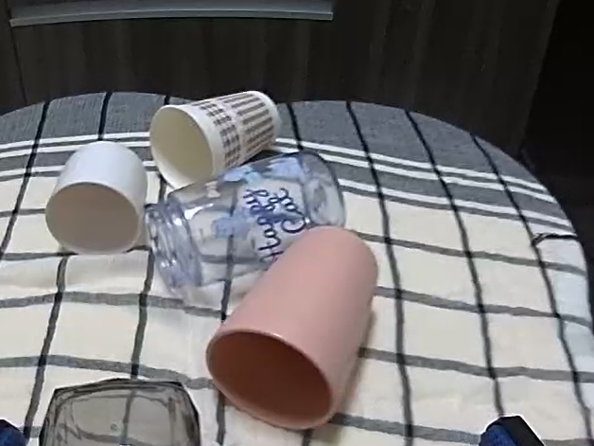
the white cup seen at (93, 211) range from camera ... 0.382 meters
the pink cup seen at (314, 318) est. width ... 0.066 meters
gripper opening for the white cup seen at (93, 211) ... 0.063 meters
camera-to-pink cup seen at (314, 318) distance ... 0.287 meters
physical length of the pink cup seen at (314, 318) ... 0.117 meters
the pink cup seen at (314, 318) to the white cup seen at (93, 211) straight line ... 0.179 meters
